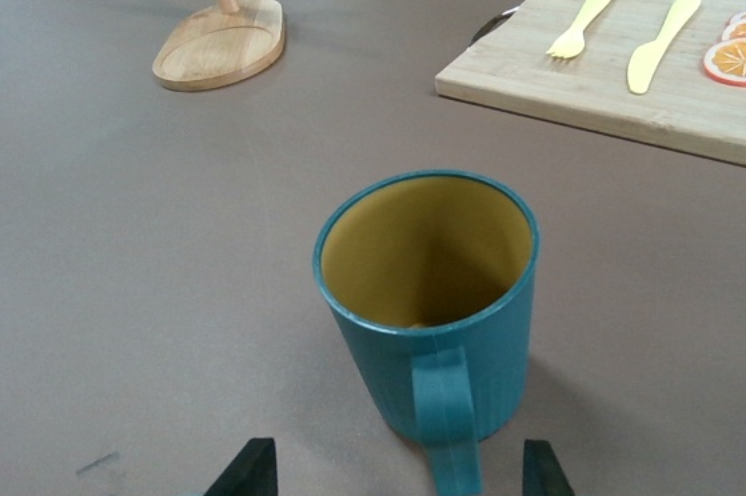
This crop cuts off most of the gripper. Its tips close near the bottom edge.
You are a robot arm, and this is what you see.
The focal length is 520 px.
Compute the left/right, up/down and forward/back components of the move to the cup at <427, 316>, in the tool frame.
Right 0.008 metres, up 0.034 metres and forward 0.113 metres.
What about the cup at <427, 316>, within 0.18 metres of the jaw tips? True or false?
True.
